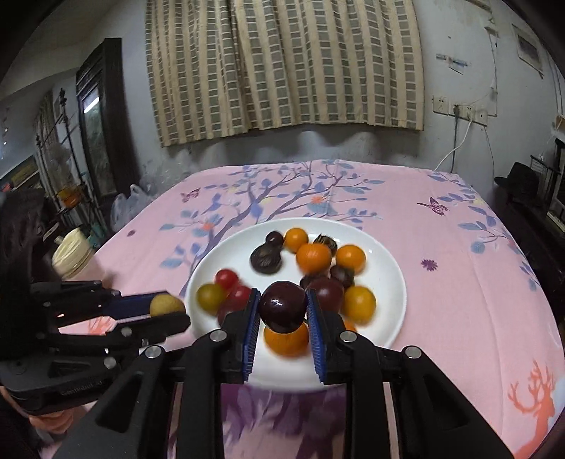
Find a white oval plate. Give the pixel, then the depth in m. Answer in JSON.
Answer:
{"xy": [384, 268], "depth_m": 0.252}

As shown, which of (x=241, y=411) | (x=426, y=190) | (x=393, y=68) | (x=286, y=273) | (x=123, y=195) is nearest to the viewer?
(x=241, y=411)

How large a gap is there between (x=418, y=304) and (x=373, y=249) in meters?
0.10

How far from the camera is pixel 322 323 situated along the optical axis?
91mm

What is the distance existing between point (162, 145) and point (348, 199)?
1204mm

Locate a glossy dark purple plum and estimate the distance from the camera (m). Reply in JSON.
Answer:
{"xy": [282, 306], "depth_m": 0.108}

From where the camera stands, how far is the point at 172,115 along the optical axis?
1.00 meters

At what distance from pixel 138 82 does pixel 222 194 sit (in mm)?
1330

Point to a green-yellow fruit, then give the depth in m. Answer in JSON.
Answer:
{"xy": [210, 297], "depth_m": 0.217}

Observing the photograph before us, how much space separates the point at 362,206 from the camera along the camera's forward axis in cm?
40.8

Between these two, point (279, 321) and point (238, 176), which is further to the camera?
point (238, 176)

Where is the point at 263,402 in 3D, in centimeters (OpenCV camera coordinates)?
(-1.9, 14.9, 15.9)

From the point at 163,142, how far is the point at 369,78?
1157 mm

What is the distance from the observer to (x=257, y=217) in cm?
41.8

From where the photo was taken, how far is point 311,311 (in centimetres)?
10.2

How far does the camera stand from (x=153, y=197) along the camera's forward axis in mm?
1080

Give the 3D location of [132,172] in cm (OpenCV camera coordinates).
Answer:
(-111.6, -50.3, 126.7)

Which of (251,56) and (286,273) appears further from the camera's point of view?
(251,56)

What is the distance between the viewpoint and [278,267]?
29.8cm

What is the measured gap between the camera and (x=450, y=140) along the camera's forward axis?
742mm
